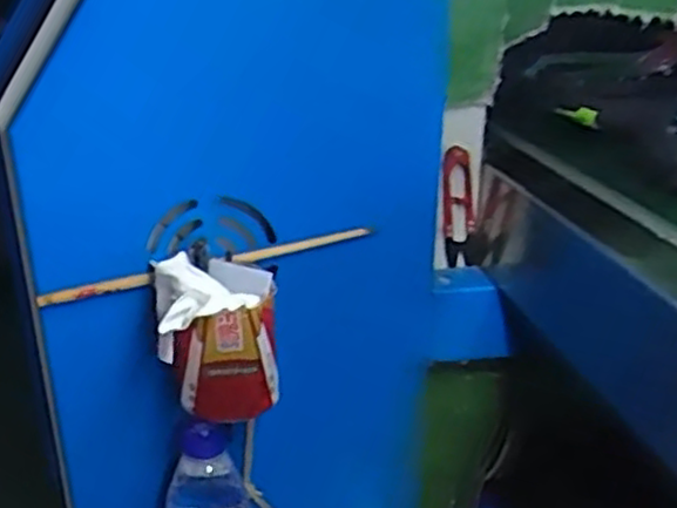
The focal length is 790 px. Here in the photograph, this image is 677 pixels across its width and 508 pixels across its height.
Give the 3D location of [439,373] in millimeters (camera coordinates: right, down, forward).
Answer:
(80, 101, 679)

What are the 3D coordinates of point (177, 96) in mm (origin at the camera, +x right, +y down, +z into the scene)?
(-154, -149, 737)

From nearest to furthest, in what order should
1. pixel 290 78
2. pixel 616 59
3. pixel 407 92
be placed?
pixel 407 92 < pixel 290 78 < pixel 616 59

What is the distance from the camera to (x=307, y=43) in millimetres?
586

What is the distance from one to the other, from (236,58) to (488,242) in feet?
0.832

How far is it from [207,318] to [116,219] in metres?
0.464

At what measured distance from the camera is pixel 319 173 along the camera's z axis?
0.718m

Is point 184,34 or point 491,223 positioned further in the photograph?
point 184,34

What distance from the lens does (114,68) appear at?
0.739 m

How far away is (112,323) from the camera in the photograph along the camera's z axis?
536 millimetres

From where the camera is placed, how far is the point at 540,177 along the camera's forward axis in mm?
578

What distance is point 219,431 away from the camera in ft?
1.789

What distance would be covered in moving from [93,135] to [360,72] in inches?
14.37

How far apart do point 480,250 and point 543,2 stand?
0.175 meters

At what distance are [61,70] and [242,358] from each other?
433mm

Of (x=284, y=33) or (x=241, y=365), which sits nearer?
(x=241, y=365)

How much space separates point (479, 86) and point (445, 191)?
79 mm

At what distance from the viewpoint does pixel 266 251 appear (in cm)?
53.3

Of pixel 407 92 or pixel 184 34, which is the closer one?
pixel 407 92

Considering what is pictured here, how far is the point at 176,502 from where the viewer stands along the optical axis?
1.892ft

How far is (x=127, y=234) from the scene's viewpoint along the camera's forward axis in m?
0.888

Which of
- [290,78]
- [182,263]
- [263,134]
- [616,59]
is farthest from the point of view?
[616,59]

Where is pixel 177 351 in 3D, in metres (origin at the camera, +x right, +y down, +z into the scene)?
(-0.101, 0.061, 0.480)
